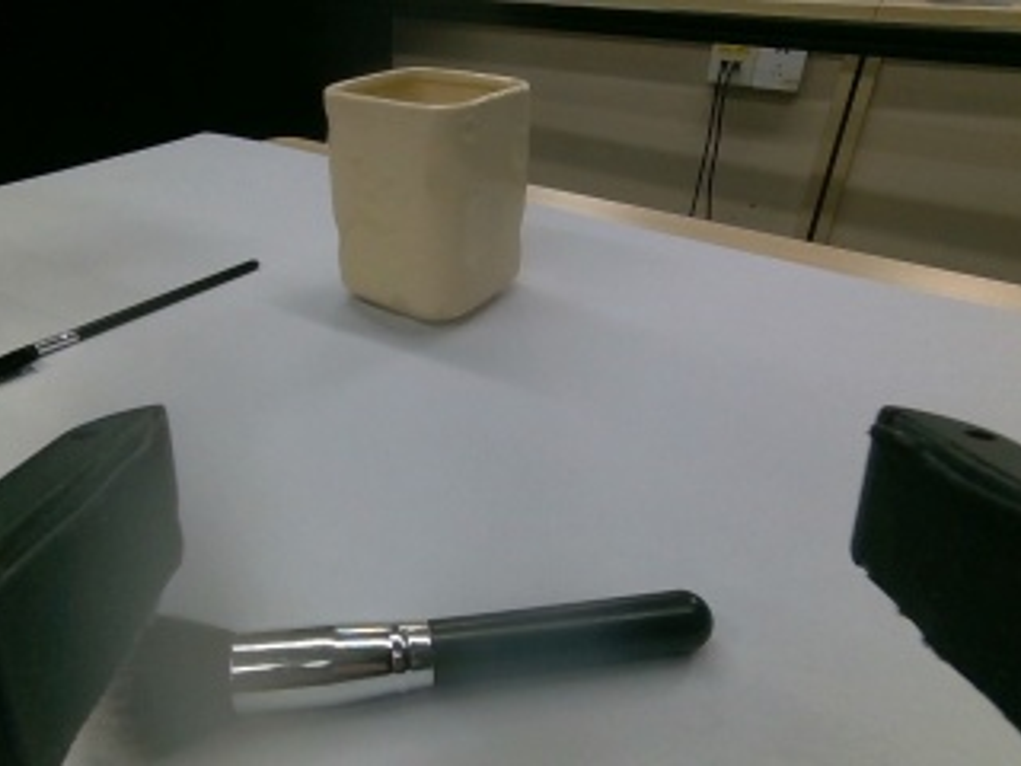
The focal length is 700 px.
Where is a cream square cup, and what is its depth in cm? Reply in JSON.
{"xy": [425, 126], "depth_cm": 29.6}
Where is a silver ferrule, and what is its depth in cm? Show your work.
Position in the image: (320, 665)
Edges: (230, 674), (433, 657)
Span in pixels = √((433 − 230)² + (674 − 657)²) = 204 px
Actual span ≈ 5.1 cm
Depth = focal length × actual span ÷ span in pixels = 700 × 5.1 ÷ 204 = 17.5 cm
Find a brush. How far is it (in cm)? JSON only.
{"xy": [205, 675], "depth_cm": 19.0}
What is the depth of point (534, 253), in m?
0.435
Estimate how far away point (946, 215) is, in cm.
129.4
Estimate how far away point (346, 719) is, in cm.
17.9
